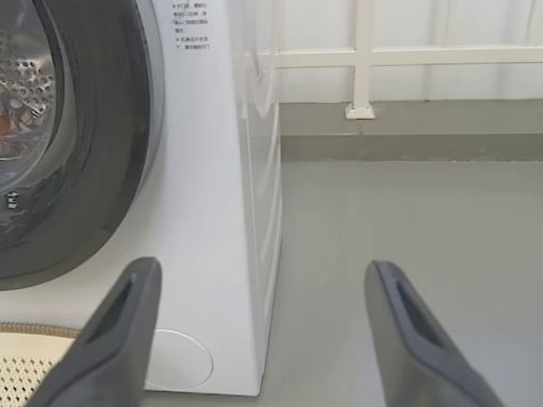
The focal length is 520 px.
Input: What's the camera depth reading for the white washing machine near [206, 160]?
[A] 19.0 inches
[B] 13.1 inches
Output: A
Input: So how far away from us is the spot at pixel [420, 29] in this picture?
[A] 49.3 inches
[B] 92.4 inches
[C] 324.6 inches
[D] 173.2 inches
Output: A
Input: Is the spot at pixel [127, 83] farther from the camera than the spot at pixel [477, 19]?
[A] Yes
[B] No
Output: B
